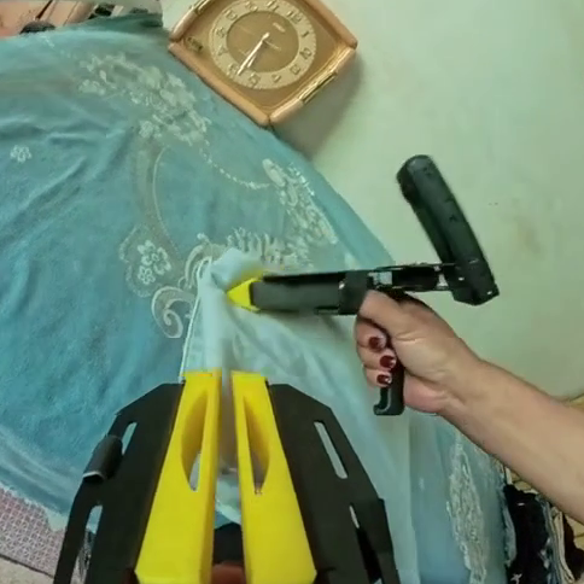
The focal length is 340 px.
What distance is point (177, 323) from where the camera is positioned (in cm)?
38.2

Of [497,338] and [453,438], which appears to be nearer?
[453,438]

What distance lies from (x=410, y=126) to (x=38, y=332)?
136.4cm

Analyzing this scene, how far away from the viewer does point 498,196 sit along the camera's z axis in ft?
4.324

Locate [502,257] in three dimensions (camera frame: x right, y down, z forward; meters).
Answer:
(0.971, -0.210, 1.465)

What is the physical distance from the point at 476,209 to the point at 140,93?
4.243 feet

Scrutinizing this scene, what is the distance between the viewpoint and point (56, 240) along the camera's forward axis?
30.9cm

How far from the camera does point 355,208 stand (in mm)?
1439

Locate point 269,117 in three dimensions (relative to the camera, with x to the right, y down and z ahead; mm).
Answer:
(-53, -589, 1100)

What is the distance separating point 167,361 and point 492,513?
157.4 centimetres

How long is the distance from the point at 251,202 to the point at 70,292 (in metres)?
0.497

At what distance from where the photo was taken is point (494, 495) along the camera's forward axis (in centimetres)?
127.5

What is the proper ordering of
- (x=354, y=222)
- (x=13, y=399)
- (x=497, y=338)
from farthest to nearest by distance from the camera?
(x=497, y=338) → (x=354, y=222) → (x=13, y=399)

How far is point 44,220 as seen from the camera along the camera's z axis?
31.0 centimetres

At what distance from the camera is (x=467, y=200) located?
4.450 feet

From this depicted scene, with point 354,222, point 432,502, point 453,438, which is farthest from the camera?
point 354,222

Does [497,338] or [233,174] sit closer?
[233,174]

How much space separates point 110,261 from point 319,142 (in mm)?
1131

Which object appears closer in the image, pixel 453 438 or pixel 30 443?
pixel 30 443

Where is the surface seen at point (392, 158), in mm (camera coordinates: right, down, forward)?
(398, -530, 1305)

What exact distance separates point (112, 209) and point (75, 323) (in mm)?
189

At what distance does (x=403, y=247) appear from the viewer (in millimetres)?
1520

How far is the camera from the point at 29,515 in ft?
1.820
